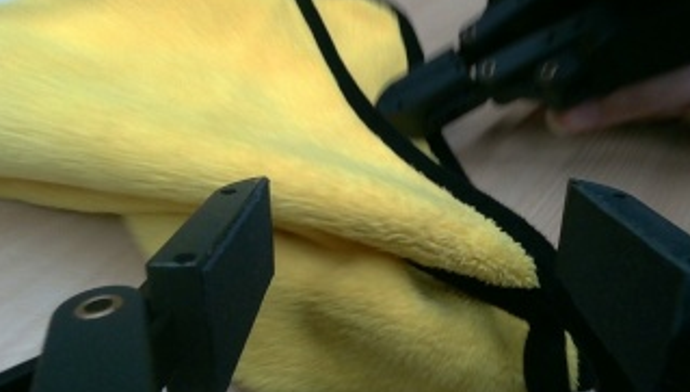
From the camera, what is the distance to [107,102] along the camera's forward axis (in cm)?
15.9

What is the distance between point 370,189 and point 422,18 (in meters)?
0.190

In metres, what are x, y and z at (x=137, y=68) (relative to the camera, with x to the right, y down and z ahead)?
(-0.077, -0.047, 0.178)

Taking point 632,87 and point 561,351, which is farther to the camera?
point 632,87

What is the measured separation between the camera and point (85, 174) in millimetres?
149

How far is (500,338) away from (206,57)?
152 mm

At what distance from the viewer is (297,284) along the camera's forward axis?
14.4 centimetres

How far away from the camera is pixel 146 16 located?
195 mm

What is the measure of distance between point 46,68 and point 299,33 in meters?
0.099

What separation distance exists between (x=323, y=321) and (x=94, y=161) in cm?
8.5

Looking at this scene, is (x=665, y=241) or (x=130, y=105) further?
(x=130, y=105)

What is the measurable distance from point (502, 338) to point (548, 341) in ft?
0.057

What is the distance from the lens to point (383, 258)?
6.00 inches

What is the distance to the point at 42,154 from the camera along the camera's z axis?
0.148 metres

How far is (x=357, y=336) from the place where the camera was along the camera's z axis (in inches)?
5.51

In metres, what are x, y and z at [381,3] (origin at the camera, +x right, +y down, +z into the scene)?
(0.022, -0.115, 0.276)

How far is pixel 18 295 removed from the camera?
154mm

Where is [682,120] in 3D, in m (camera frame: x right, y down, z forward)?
(0.200, -0.045, 0.264)

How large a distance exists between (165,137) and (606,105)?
0.172m

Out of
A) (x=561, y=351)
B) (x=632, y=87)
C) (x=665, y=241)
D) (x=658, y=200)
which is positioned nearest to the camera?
(x=665, y=241)

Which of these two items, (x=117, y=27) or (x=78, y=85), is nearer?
(x=78, y=85)

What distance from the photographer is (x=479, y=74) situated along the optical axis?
0.179 m

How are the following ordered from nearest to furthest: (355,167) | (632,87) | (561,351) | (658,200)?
(561,351) < (355,167) < (632,87) < (658,200)
